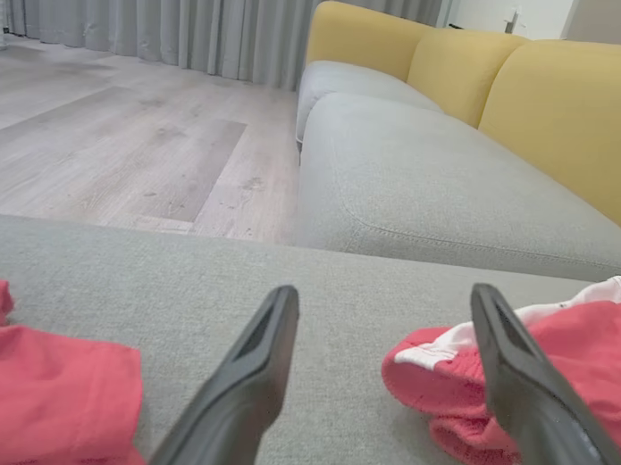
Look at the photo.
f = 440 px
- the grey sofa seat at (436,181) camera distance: 68 centimetres.
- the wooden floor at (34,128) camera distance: 168 centimetres.
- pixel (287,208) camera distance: 139 centimetres.
